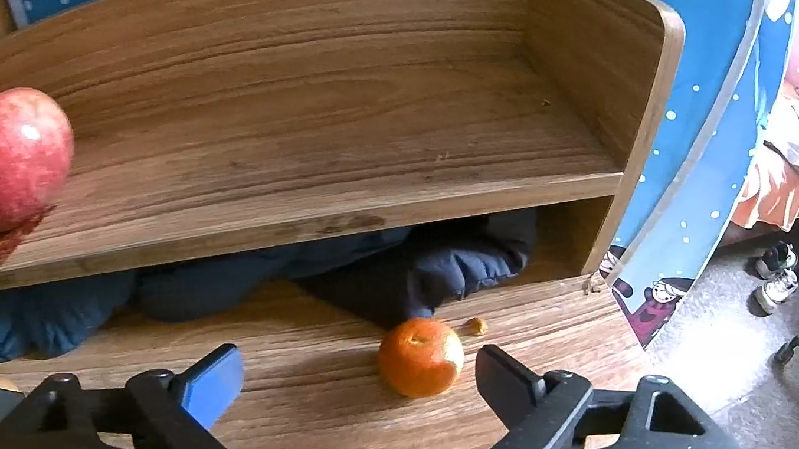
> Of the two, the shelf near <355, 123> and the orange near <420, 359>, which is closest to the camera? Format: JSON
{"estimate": "orange"}
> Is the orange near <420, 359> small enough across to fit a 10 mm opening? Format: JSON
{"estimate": false}
